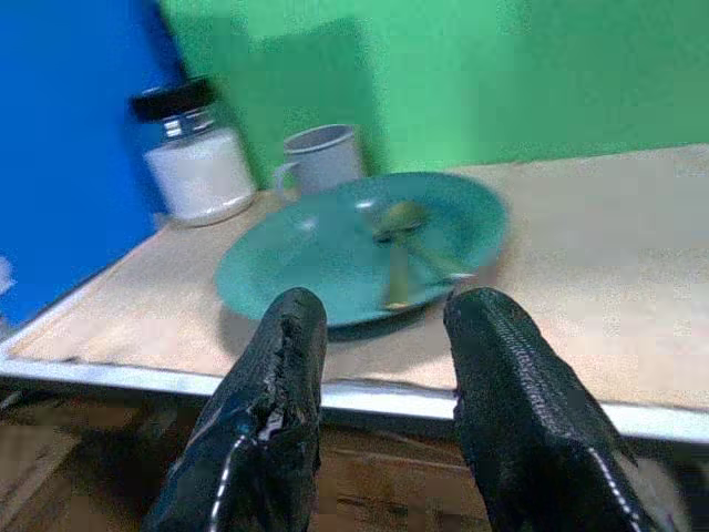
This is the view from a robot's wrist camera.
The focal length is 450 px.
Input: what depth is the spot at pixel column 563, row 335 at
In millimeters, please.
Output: approx. 261mm
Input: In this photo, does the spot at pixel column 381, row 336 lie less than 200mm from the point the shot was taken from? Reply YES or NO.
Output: NO
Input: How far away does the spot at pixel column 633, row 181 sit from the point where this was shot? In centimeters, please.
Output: approx. 40.1cm
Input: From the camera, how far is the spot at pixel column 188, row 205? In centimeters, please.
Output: approx. 54.1cm
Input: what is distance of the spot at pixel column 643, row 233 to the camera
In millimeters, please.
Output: approx. 331mm
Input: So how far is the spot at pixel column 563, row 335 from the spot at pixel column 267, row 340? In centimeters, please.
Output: approx. 22.9cm
